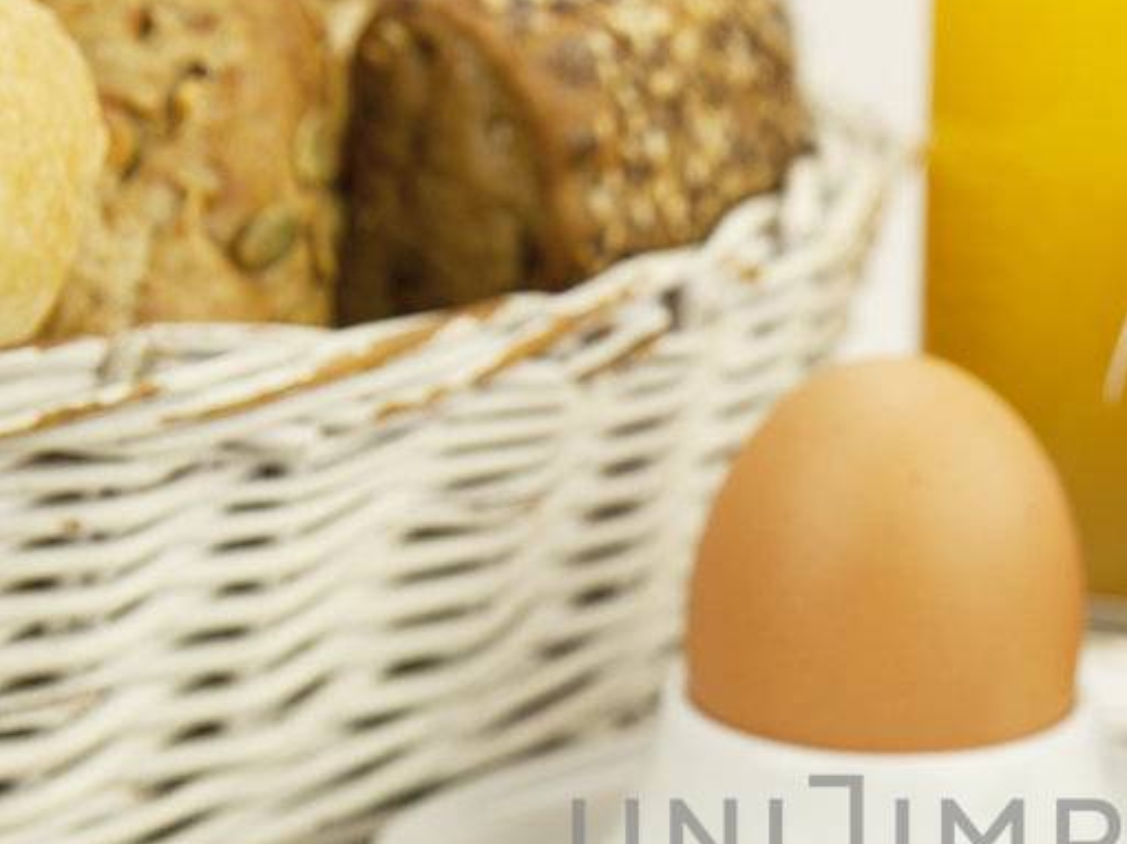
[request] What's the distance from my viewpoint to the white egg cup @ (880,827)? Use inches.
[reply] 22
